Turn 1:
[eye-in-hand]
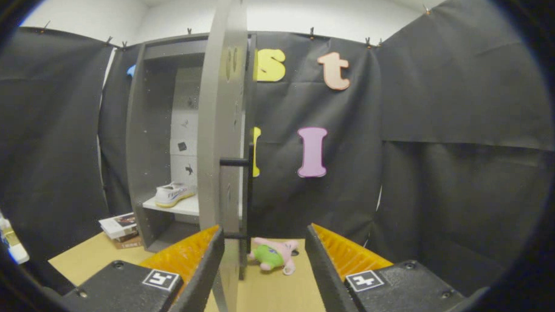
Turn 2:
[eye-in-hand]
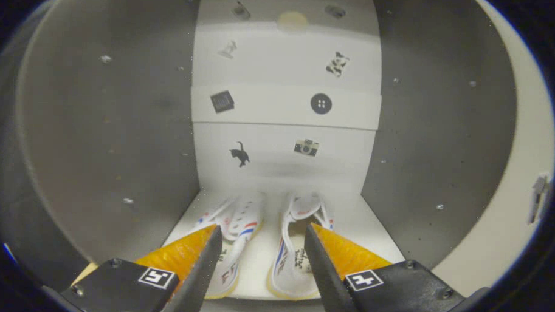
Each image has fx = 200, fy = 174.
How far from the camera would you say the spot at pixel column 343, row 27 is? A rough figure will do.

It's roughly 0.28 m from the lens.

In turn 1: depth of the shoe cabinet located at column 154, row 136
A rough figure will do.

0.54 m.

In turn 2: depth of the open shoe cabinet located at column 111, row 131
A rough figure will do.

I'd say 0.13 m.

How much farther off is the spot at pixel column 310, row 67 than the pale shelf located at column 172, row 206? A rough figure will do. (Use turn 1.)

0.43 m more distance.

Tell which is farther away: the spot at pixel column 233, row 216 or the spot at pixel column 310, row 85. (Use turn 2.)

The spot at pixel column 310, row 85 is farther.

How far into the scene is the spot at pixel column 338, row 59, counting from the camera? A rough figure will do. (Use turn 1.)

The depth is 0.95 m.

